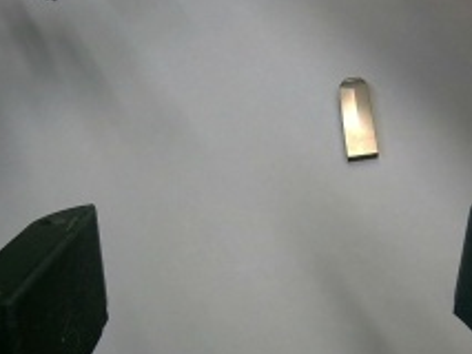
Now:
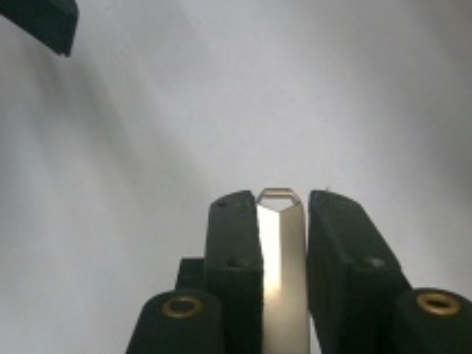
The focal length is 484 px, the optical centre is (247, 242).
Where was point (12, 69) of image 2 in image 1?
[0, 44]
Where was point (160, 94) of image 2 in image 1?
[142, 49]
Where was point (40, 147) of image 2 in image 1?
[29, 105]
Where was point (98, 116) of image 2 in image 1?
[84, 73]
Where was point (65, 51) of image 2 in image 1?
out of view
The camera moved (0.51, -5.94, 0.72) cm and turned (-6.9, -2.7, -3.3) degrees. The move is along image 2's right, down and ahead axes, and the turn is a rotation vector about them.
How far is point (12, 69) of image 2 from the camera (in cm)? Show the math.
Match in image 1: (0, 44)
Lens distortion: small
Without the rotation = (0, 44) rotated by (6.9, 2.7, 3.3) degrees = (28, -37)
Shift in y = -37 - 69 = -106 px
Pixels from centre = -37 - 242 = -279 px
Depth = (focal length * move down - pixels from centre * move ahead) / shift = (484 * (-5.94) - (-279) * 0.72) / (-106) = (-2874.96 - (-200.88)) / (-106) = -2674.08 / (-106) = 25.2 cm
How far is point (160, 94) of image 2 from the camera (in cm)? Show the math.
Match in image 1: (142, 49)
Lens distortion: small
Without the rotation = (142, 49) rotated by (6.9, 2.7, 3.3) degrees = (174, -26)
Shift in y = -26 - 94 = -120 px
Pixels from centre = -26 - 242 = -268 px
Depth = (focal length * move down - pixels from centre * move ahead) / shift = (484 * (-5.94) - (-268) * 0.72) / (-120) = (-2874.96 - (-192.96)) / (-120) = -2682 / (-120) = 22.4 cm
